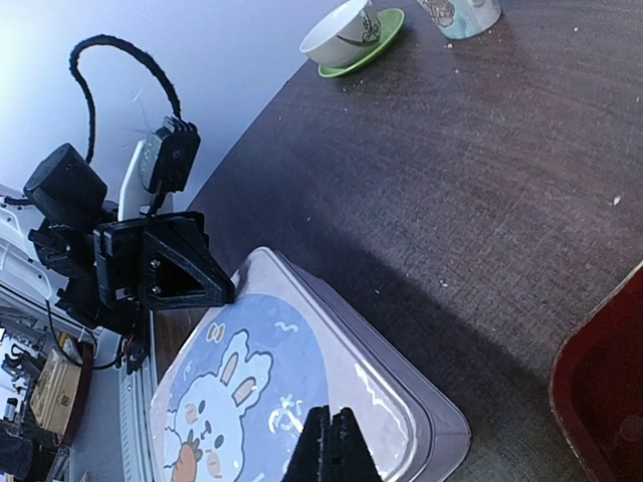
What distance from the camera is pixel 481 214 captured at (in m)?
0.197

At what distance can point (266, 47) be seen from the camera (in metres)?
0.603

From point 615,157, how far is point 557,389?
137 millimetres

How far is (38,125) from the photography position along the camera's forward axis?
0.461 m

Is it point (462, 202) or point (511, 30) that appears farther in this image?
point (511, 30)

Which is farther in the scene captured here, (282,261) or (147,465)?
(147,465)

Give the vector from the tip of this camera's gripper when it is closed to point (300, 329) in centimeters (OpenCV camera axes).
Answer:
(-1.4, -0.9, 7.3)

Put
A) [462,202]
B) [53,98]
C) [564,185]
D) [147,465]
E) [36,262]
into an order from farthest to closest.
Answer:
[53,98] → [36,262] → [147,465] → [462,202] → [564,185]

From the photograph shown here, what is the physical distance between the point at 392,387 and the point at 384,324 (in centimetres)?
8.8

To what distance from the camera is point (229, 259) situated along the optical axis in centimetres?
39.0

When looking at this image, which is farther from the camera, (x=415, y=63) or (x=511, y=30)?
(x=415, y=63)

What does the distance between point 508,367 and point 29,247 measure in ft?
1.409

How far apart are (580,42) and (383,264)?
0.248m

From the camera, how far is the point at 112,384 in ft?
1.600

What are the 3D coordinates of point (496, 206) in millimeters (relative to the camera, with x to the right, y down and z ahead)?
(105, -20, 192)

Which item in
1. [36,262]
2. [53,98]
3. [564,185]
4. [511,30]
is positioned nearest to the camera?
[564,185]

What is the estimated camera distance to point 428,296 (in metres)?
0.196

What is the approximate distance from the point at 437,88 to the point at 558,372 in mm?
262

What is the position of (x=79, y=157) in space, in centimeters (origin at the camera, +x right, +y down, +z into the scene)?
(-21.3, -7.0, 23.6)

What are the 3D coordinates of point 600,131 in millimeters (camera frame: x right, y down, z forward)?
(171, -67, 158)

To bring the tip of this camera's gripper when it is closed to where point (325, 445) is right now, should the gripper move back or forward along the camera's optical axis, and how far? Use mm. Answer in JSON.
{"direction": "back", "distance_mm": 20}

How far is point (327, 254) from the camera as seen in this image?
27.7 centimetres

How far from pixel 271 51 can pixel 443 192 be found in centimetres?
55.0

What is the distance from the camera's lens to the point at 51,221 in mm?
251

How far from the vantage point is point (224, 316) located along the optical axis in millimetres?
220

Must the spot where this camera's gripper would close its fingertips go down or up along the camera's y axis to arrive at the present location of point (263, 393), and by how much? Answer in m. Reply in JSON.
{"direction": "down", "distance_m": 0.022}

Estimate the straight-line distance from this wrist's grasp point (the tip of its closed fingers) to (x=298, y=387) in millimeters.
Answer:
56
